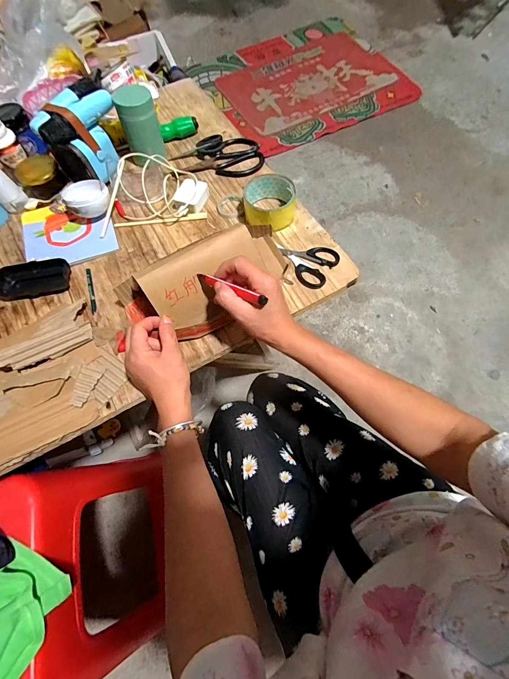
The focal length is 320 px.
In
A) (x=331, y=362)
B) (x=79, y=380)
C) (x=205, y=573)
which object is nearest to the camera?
(x=205, y=573)

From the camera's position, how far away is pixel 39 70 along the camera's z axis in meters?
0.789

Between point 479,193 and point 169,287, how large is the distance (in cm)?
157.2

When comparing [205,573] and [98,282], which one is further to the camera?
[98,282]

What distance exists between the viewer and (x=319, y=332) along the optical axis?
108.0 centimetres

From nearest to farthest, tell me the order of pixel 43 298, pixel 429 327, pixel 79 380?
pixel 79 380 < pixel 43 298 < pixel 429 327

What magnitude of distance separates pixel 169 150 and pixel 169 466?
2.018 ft

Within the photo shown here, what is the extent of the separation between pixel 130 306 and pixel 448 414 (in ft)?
1.429

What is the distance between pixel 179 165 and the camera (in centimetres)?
64.0

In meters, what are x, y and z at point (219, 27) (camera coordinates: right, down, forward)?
(-0.221, -1.945, 1.996)

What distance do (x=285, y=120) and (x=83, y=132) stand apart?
1.385 metres

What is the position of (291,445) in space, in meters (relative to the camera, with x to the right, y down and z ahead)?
(0.064, 0.182, 0.550)

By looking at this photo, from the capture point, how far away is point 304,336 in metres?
0.385

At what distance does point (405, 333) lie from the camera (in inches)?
41.79

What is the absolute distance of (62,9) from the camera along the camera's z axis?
0.935 metres

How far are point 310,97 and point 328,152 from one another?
0.457 metres

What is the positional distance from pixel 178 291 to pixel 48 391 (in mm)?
217

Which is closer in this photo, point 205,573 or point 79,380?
point 205,573

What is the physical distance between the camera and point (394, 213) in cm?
132.5

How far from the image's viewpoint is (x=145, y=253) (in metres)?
0.541

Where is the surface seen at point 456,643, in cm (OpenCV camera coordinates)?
(12.1, 18.2, 19.1)

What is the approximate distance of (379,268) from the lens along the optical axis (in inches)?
46.57

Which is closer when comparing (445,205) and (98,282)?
(98,282)
